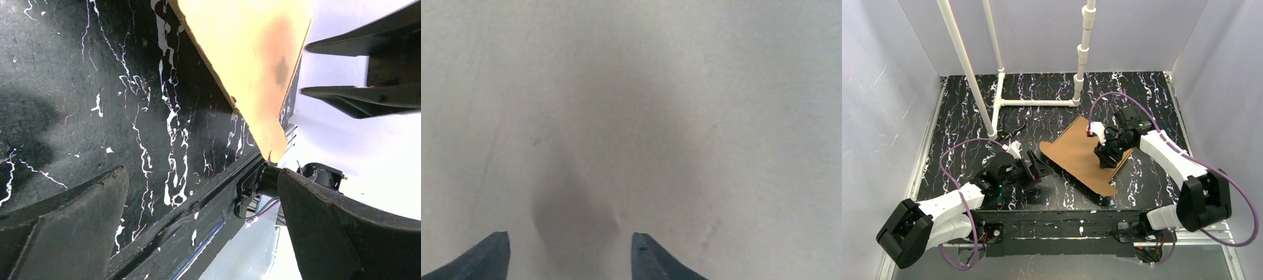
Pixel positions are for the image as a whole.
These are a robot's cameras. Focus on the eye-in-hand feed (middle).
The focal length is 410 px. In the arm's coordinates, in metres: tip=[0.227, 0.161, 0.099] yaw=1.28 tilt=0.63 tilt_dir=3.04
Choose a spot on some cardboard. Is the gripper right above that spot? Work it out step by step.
Cardboard: at (679, 95)
Where the gripper would land: (577, 219)
Gap right in the picture ≈ 0.040 m
Gap up in the picture ≈ 0.052 m
Picture right, in the arm's axes = (cos(yaw), sin(yaw)) = (cos(1.28), sin(1.28)) = (0.287, 0.958)
Picture up, in the arm's axes = (-sin(yaw), cos(yaw)) = (-0.958, 0.287)
Move = gap right × picture right + gap up × picture up = 0.040 × (0.287, 0.958) + 0.052 × (-0.958, 0.287) = (-0.038, 0.053) m
New position = tip + move = (0.227, 0.161) + (-0.038, 0.053) = (0.189, 0.214) m
Length of the move = √((-0.038)² + 0.053²) = 0.065 m
Lined up (within 0.02 m)? 0.065 ≥ 0.02, so no
